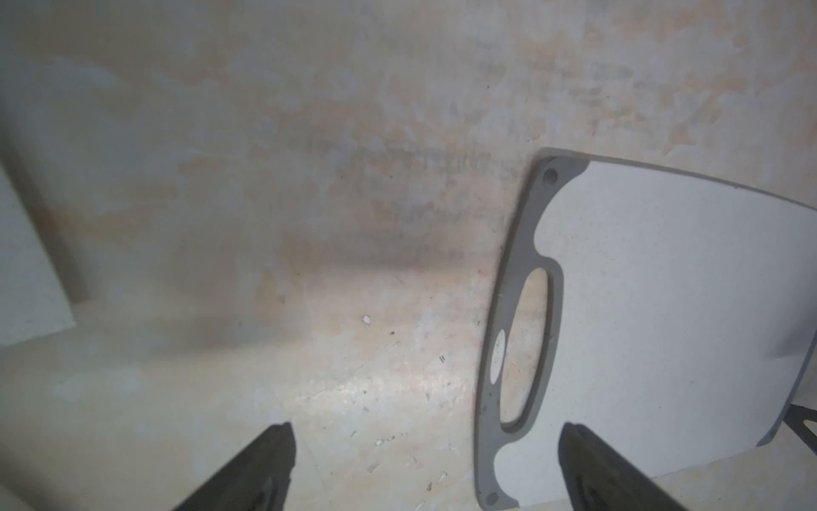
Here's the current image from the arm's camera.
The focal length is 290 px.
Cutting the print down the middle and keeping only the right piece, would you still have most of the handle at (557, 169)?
yes
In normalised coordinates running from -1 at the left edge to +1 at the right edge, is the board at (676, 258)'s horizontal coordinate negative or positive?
positive
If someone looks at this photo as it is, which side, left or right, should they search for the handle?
right
